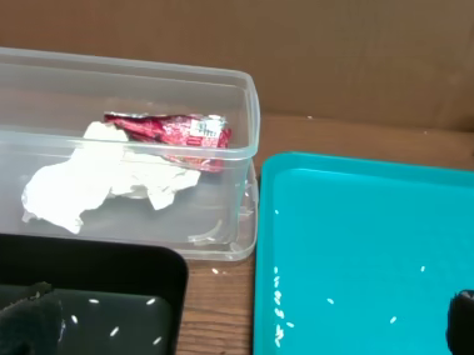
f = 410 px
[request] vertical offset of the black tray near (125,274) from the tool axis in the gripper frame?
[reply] 12.7 centimeters down
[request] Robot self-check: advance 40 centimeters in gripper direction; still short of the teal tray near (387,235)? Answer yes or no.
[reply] no
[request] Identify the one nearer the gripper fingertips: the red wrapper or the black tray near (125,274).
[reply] black tray
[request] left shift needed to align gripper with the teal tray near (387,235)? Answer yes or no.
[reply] no
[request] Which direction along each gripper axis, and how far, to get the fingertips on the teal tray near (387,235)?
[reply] 12.6 centimeters right, 16.3 centimeters down and 24.9 centimeters forward
